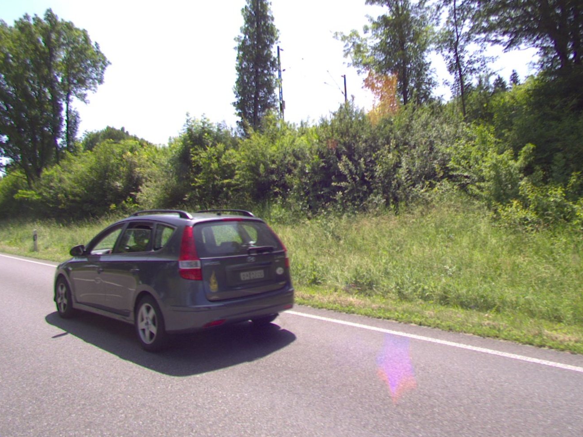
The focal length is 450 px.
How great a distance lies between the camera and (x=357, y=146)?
16.7 metres

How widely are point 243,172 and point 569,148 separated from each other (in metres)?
13.2

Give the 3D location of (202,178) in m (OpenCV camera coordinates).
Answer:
(-4.41, -1.96, 22.99)

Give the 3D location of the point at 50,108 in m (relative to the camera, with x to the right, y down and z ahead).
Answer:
(-29.47, -13.22, 57.80)

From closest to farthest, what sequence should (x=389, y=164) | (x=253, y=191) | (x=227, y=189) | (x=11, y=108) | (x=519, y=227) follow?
1. (x=519, y=227)
2. (x=389, y=164)
3. (x=253, y=191)
4. (x=227, y=189)
5. (x=11, y=108)

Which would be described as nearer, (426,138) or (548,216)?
(548,216)

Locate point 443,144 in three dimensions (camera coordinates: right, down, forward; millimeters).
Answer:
(6212, -2935, 17548)

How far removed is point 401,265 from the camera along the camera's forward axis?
10.5m

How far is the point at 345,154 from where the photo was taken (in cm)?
1719

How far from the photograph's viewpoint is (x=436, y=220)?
1218 centimetres

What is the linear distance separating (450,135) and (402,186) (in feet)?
13.6

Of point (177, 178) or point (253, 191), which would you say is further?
point (177, 178)

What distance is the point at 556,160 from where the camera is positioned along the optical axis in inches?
542

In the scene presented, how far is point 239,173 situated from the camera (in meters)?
21.0

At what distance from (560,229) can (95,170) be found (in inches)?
1191

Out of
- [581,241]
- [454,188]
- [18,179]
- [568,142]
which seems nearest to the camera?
[581,241]

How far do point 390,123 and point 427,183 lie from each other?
15.3 ft

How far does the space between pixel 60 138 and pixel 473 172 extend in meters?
47.2

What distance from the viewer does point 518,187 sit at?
38.3ft

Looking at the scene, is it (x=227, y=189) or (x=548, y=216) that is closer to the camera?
(x=548, y=216)

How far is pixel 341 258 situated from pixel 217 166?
58.6 ft

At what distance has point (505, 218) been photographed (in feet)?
37.7

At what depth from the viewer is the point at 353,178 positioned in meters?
16.5
